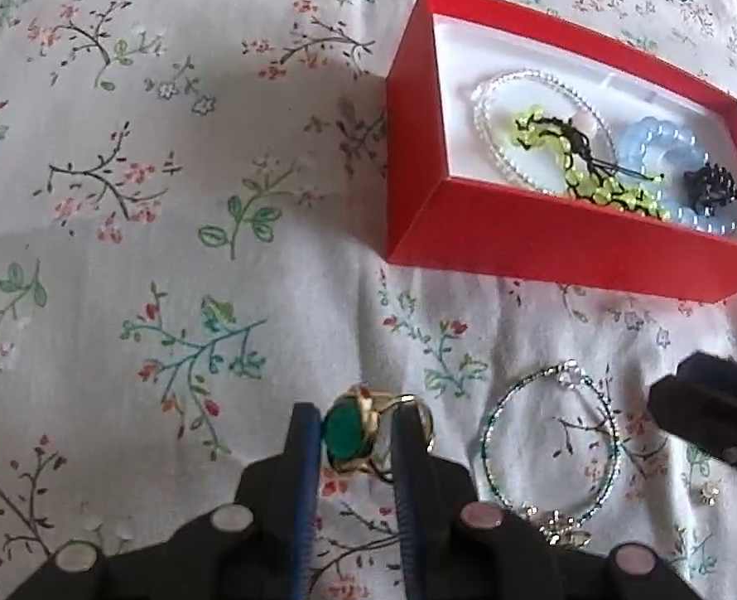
In this picture, how far from the camera is the floral bedspread @ (x=41, y=170) in inches? Digits only.
6.4
Depth reading at the spot at pixel (x=407, y=520) in inches? Digits only.
3.3
Give the depth of the spot at pixel (x=437, y=534) relative to the camera. I need it in inches. Digits only.
3.1
How far from the floral bedspread @ (x=41, y=170) is the spot at pixel (x=92, y=187) in inches? Digits only.
1.1
